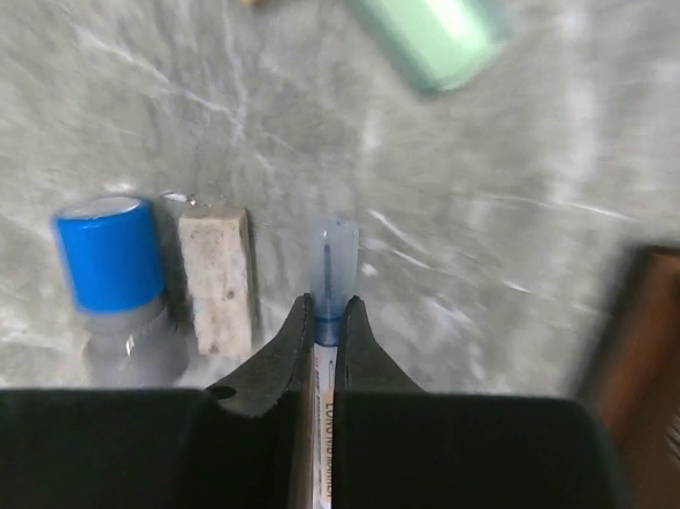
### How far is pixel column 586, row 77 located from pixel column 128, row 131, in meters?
0.143

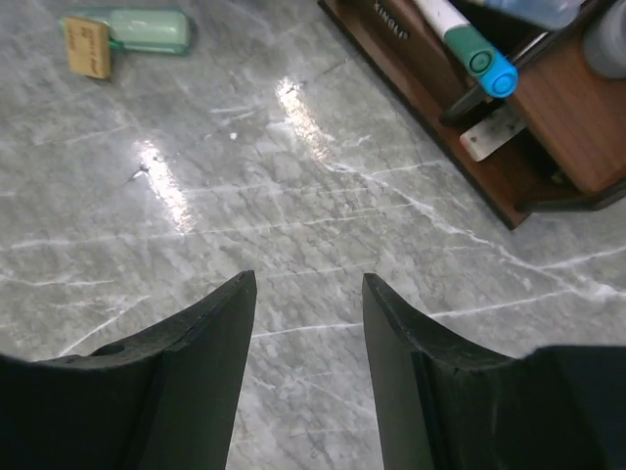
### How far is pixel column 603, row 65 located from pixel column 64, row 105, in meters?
0.318

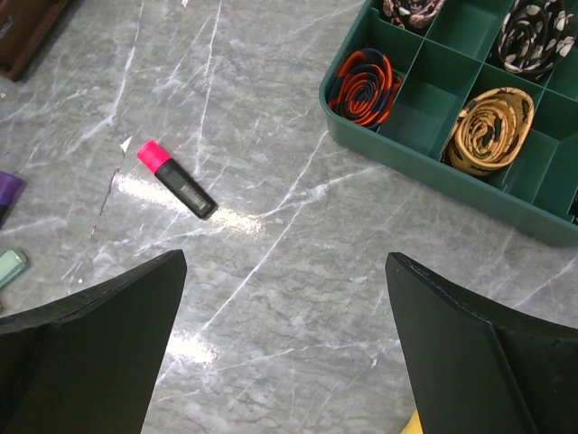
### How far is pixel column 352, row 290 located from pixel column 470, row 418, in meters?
0.295

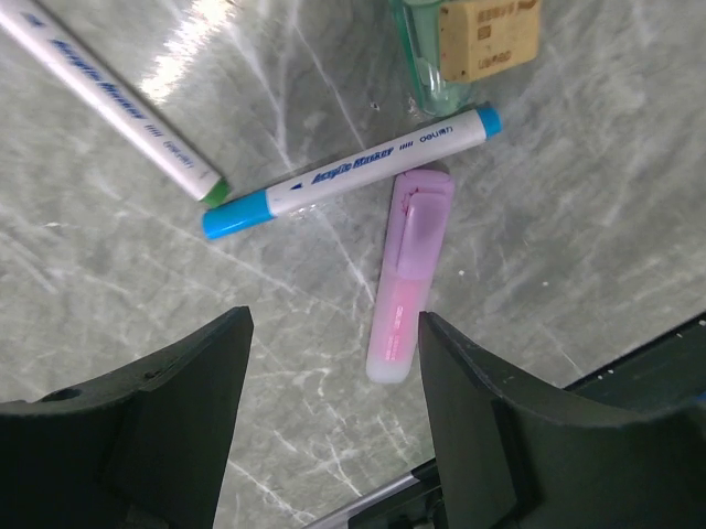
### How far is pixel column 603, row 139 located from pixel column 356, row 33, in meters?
0.106

